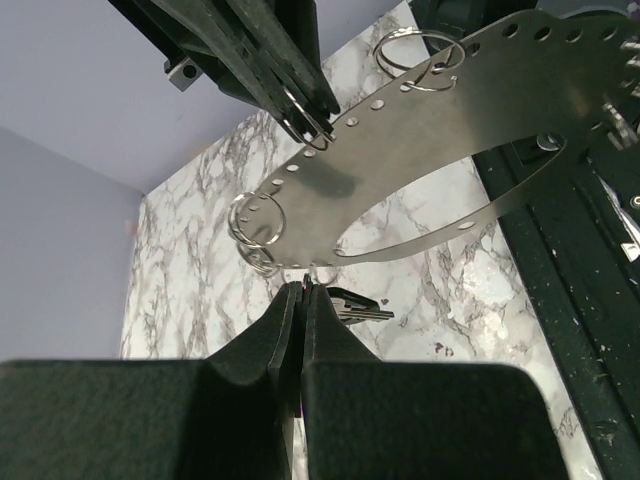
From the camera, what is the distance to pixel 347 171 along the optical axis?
136 millimetres

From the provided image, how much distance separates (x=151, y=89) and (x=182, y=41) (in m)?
0.65

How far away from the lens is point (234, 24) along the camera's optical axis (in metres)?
0.12

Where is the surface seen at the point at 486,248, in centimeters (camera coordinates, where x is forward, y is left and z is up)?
(38.9, -16.3, -0.4)

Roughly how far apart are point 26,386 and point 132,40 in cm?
75.3

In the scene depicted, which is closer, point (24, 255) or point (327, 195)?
point (327, 195)

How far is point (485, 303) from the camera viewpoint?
1.219 ft

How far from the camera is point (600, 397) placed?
0.30 meters

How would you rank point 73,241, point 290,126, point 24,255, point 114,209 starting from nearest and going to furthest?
point 290,126, point 24,255, point 73,241, point 114,209

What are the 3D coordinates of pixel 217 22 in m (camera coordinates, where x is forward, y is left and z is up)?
(0.115, 0.031, 0.066)

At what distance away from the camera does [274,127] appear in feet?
2.26

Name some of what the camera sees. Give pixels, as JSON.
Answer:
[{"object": "keys", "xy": [353, 300]}]

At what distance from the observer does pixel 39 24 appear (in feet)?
1.97

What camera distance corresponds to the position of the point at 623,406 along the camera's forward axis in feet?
0.95

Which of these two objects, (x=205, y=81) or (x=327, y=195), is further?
(x=205, y=81)

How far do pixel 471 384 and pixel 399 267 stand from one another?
1.355ft

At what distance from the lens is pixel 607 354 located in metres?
0.30

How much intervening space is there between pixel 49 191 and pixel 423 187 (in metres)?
0.73
